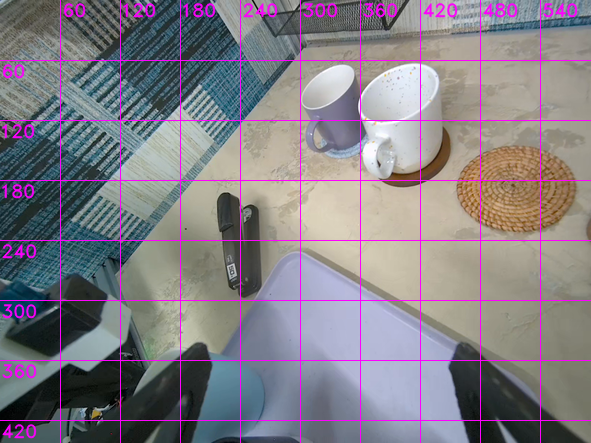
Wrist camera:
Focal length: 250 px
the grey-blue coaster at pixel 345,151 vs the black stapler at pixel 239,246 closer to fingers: the black stapler
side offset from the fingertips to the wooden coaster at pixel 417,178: right: 11.7 cm
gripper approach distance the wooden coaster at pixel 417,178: 25.1 cm
